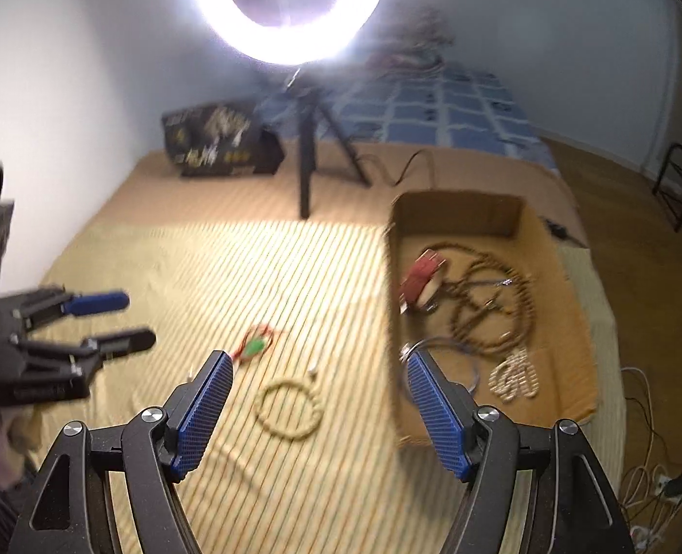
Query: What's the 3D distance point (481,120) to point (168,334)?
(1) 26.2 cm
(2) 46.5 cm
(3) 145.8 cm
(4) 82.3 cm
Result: (4) 82.3 cm
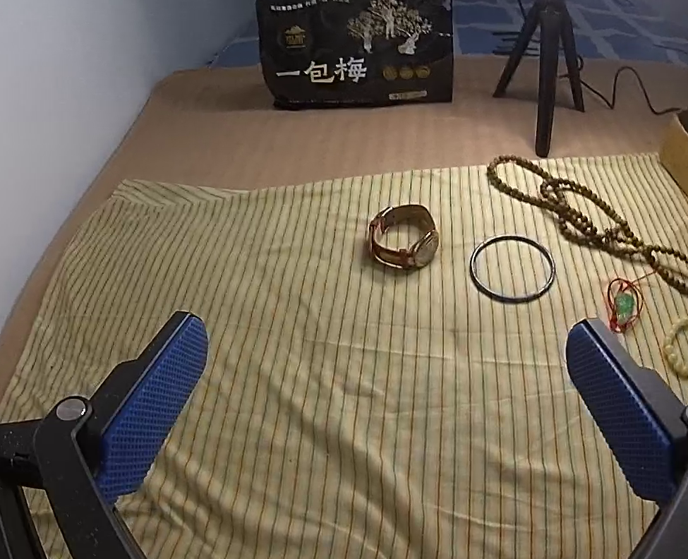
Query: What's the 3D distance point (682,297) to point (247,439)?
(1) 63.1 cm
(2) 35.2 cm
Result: (2) 35.2 cm
